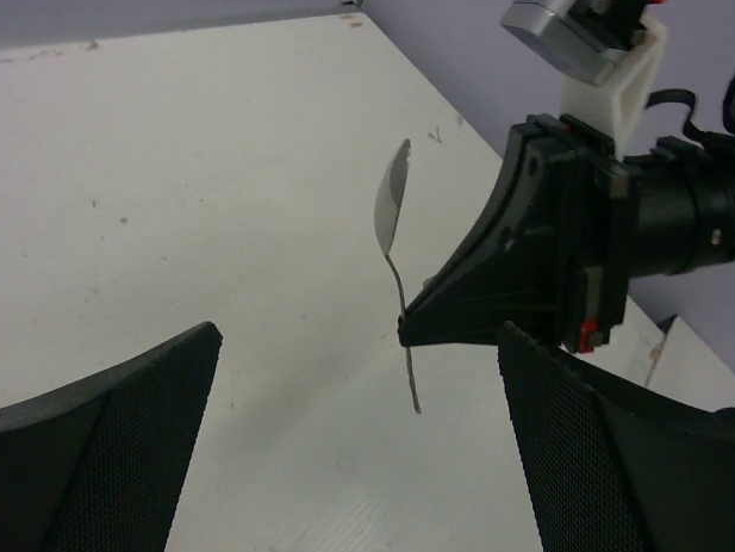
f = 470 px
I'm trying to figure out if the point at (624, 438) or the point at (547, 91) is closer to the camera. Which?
The point at (624, 438).
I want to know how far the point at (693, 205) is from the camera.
Approx. 19.4cm.
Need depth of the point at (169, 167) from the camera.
Approx. 44.2cm.
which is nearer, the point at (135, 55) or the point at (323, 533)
The point at (323, 533).
